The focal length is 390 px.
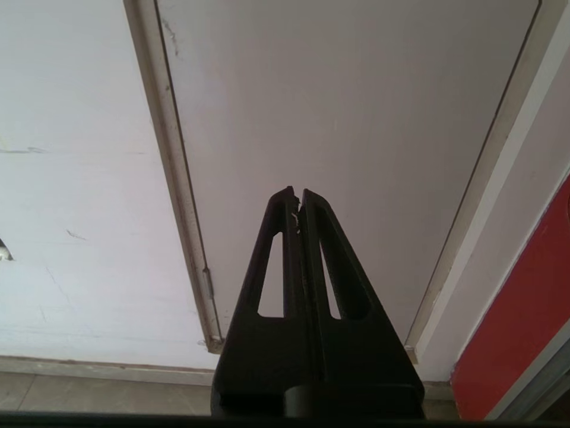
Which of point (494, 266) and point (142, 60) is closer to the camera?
point (142, 60)

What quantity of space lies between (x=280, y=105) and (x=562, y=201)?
1.549 ft

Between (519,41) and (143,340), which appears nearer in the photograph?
(519,41)

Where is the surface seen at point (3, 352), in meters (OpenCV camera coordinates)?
(-0.860, 0.422, 1.126)

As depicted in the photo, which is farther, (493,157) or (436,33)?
(493,157)

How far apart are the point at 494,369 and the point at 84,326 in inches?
39.02

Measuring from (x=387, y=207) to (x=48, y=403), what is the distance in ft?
3.72

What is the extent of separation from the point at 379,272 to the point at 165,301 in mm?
501

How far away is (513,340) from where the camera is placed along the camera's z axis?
0.76 metres

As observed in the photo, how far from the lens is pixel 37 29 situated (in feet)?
1.70

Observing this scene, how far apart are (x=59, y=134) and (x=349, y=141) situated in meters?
0.48

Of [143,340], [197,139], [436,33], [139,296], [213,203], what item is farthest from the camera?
[143,340]

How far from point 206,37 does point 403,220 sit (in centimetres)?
47.5

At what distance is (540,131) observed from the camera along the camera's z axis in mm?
590

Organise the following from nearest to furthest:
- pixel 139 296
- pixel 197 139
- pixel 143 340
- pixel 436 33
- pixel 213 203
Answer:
1. pixel 436 33
2. pixel 197 139
3. pixel 213 203
4. pixel 139 296
5. pixel 143 340

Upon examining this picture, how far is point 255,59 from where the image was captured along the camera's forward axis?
1.851 feet

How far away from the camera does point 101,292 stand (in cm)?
90.0

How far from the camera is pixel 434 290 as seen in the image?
0.88 metres

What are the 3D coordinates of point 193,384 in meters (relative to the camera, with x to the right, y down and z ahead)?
(-0.279, 0.517, 1.154)

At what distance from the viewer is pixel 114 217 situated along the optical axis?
74.0 cm

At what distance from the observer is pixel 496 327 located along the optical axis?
82.3 centimetres

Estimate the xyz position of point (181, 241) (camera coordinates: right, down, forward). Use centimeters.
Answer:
(-21.0, 5.5, 77.7)

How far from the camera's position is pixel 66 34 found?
20.50 inches
